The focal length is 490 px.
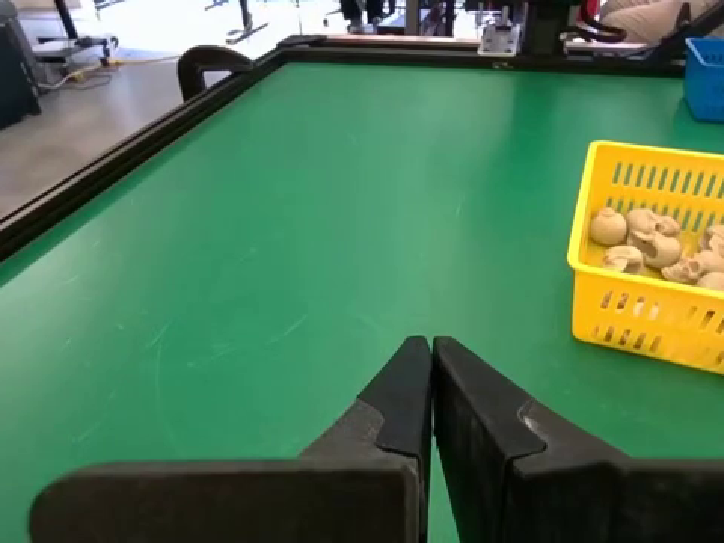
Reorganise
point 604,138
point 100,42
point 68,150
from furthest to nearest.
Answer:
point 100,42 → point 68,150 → point 604,138

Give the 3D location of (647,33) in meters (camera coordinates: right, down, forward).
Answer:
(0.374, -0.311, 0.619)

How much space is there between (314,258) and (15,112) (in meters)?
3.157

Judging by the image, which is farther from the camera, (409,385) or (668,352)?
(668,352)

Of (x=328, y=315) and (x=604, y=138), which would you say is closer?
(x=328, y=315)

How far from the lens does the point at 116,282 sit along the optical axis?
31.6 centimetres

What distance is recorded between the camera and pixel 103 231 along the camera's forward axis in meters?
0.367

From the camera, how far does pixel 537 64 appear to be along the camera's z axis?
2.024 feet

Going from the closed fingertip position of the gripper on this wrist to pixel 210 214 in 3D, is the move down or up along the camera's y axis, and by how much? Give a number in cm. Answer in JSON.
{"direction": "up", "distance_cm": 6.3}

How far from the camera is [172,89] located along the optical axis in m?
3.089

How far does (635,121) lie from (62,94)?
3.514 metres

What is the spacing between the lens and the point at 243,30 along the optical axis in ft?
12.872

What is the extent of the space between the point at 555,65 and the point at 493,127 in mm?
210

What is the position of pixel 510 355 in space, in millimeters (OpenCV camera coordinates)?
(77, 43, 249)

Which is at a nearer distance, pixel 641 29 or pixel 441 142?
pixel 441 142

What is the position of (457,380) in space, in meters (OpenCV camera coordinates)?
(0.016, 0.019, 0.082)

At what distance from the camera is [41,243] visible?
0.359 m

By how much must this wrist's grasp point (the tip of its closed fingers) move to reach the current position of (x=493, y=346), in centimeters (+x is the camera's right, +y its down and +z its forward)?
(5.4, 1.9, 14.5)

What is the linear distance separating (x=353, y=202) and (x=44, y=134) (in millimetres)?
2845

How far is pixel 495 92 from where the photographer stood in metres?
0.565

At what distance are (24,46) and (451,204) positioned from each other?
3.361 meters

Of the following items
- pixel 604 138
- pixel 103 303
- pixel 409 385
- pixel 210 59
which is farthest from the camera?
pixel 210 59

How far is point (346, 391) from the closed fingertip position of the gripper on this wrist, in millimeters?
137

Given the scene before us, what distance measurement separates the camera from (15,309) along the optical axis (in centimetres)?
30.2

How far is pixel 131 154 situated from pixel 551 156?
14.89 inches

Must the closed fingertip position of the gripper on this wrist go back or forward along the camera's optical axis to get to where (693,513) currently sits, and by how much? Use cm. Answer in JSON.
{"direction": "back", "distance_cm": 7.4}

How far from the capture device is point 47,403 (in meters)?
0.244
